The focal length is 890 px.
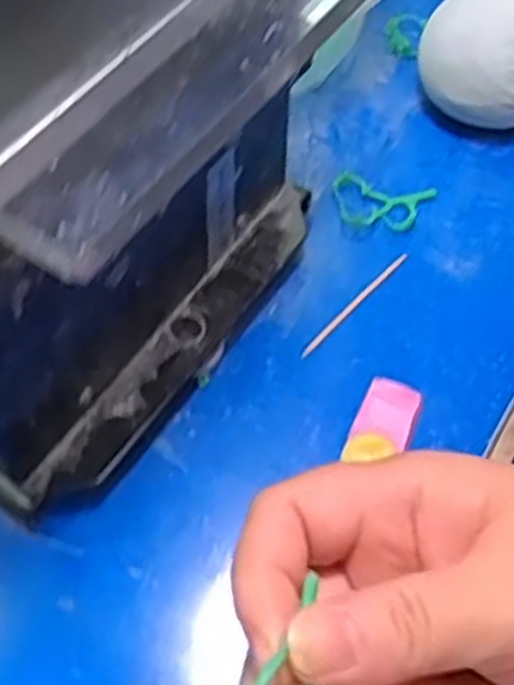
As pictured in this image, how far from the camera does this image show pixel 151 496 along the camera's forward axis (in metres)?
0.287

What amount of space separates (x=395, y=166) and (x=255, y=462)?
0.143 meters

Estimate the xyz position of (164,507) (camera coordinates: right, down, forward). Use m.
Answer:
(-0.029, 0.052, 0.285)

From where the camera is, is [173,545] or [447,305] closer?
[173,545]

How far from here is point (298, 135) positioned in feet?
1.213

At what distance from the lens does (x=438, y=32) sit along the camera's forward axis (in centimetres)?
35.0

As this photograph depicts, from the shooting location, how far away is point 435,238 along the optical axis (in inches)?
13.55

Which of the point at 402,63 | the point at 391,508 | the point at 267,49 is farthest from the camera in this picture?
the point at 402,63

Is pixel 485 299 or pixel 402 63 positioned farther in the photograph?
pixel 402 63

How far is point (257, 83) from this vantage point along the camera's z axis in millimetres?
170

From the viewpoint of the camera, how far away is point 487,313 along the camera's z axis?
1.073 feet

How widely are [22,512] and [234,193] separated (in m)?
0.123

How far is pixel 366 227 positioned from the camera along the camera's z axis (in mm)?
344

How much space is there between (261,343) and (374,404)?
0.047 m

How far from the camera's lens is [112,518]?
28.3 centimetres

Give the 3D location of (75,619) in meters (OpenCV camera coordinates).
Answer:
(-0.053, 0.081, 0.270)

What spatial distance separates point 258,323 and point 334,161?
0.084m

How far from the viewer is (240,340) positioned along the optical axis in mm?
318

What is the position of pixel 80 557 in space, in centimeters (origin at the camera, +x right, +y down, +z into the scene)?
(-5.3, 6.5, 27.8)

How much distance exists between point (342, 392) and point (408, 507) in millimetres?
98

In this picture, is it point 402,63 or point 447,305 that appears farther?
point 402,63

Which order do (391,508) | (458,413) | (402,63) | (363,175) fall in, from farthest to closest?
(402,63) > (363,175) > (458,413) > (391,508)

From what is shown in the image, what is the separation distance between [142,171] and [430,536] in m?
0.110
